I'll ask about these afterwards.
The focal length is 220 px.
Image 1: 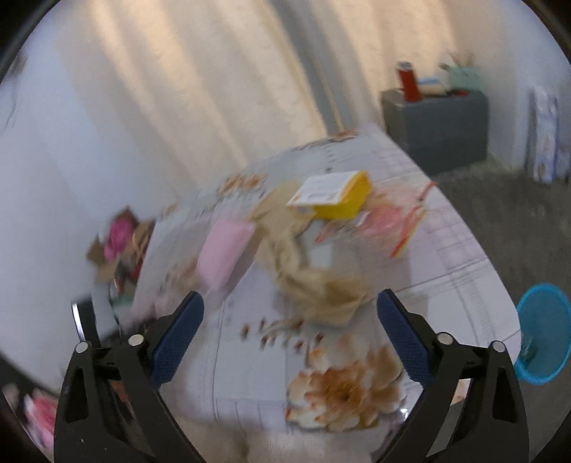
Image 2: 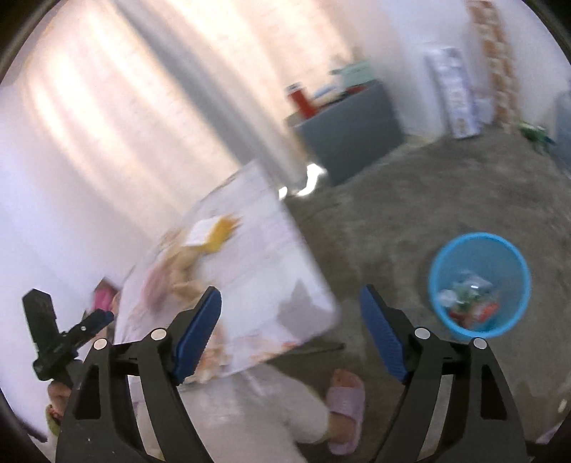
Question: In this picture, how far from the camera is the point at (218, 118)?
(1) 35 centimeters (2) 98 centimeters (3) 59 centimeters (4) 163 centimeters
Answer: 2

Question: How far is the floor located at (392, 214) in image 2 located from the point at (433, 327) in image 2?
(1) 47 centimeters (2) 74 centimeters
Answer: 1

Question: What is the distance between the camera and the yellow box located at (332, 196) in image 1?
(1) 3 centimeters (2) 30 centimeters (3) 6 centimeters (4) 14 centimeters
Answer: 2

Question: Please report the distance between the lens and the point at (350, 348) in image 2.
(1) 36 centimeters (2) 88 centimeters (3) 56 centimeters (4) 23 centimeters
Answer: 3

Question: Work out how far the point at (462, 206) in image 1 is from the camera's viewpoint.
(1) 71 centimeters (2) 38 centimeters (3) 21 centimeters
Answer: 1

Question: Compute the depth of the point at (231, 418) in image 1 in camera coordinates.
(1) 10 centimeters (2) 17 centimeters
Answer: 2

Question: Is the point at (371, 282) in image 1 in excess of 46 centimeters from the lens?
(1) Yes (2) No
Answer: 2

